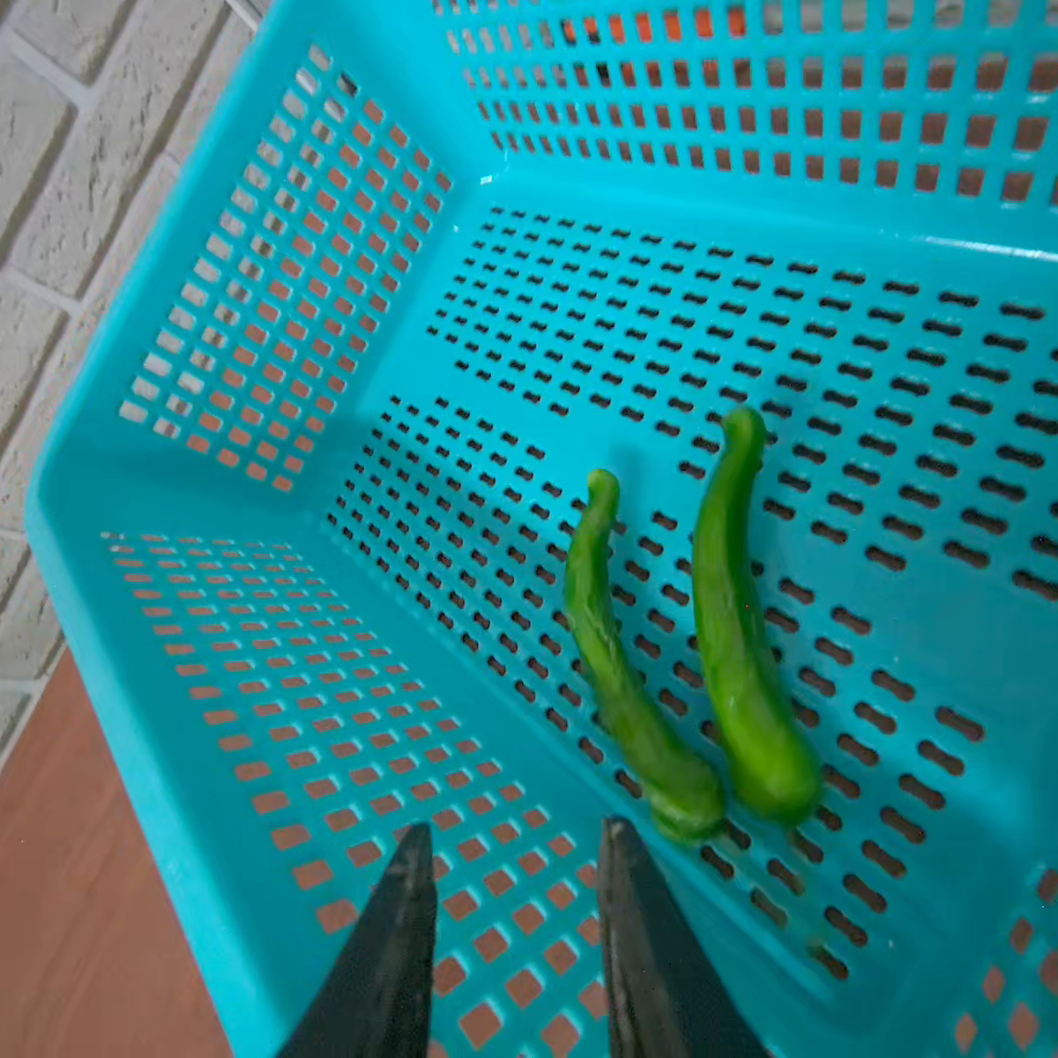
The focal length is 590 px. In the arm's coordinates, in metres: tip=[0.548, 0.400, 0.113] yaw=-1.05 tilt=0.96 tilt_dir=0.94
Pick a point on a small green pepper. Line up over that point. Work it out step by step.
Small green pepper: pixel (772, 762)
Going straight down, the gripper lands at: (678, 832)
Offset right in the picture ≈ 0.026 m
Offset up in the picture ≈ 0.015 m
Picture right, in the arm's axes = (cos(yaw), sin(yaw)) = (cos(-1.05), sin(-1.05)) = (0.498, -0.867)
Picture up, in the arm's axes = (-sin(yaw), cos(yaw)) = (0.867, 0.498)
Move = offset right * picture right + offset up * picture up = 0.026 * (0.498, -0.867) + 0.015 * (0.867, 0.498) = (0.026, -0.015) m
Target = tip + move = (0.548, 0.400) + (0.026, -0.015) = (0.574, 0.385) m
Length of the move = sqrt(0.026^2 + (-0.015)^2) = 0.030 m
Lined up before the move (within 0.02 m)? 0.030 >= 0.02, so no
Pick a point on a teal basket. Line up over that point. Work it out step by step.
Teal basket: pixel (1019, 240)
Going straight down, the gripper lands at: (678, 832)
Offset right in the picture ≈ 0.103 m
Offset up in the picture ≈ 0.138 m
Picture right, in the arm's axes = (cos(yaw), sin(yaw)) = (cos(-1.05), sin(-1.05)) = (0.498, -0.867)
Picture up, in the arm's axes = (-sin(yaw), cos(yaw)) = (0.867, 0.498)
Move = offset right * picture right + offset up * picture up = 0.103 * (0.498, -0.867) + 0.138 * (0.867, 0.498) = (0.171, -0.021) m
Target = tip + move = (0.548, 0.400) + (0.171, -0.021) = (0.719, 0.379) m
Length of the move = sqrt(0.171^2 + (-0.021)^2) = 0.172 m
Lined up before the move (within 0.02 m)? 0.172 >= 0.02, so no
